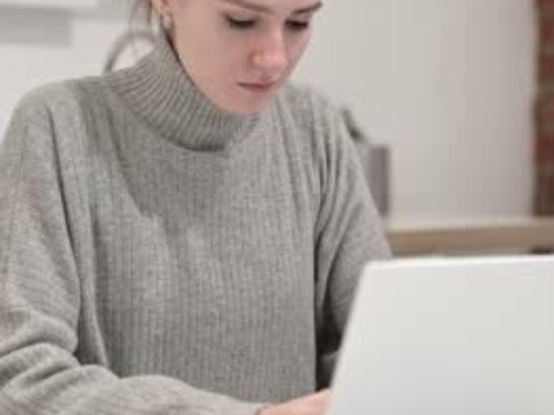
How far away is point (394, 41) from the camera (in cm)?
364

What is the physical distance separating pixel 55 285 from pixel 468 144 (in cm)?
235

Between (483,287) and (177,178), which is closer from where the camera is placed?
(483,287)

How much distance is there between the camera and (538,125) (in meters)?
3.92

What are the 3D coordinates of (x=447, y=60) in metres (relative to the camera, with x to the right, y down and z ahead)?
(0.40, -0.34, 3.75)

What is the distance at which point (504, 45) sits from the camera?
3857mm

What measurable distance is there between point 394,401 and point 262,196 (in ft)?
2.20

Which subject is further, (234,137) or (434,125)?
(434,125)

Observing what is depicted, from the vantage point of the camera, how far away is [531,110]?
12.9 feet

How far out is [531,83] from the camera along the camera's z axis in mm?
3919

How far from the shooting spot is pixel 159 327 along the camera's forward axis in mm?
1722

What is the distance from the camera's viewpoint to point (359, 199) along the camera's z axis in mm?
1901

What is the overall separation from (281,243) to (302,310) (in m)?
0.08

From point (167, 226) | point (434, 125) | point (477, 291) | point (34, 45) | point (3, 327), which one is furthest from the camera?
point (434, 125)

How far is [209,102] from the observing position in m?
1.75

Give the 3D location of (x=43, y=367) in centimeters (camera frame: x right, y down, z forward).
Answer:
(-20, 14, 144)

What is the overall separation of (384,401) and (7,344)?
43cm

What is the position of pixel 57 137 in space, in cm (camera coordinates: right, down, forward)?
(-22, -7, 168)

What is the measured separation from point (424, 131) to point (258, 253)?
1.97m

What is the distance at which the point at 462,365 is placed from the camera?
120 centimetres

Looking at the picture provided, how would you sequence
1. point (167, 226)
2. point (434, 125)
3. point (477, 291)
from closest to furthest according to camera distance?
point (477, 291)
point (167, 226)
point (434, 125)

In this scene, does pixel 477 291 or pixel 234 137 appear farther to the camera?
pixel 234 137

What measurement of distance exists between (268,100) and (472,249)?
4.61ft
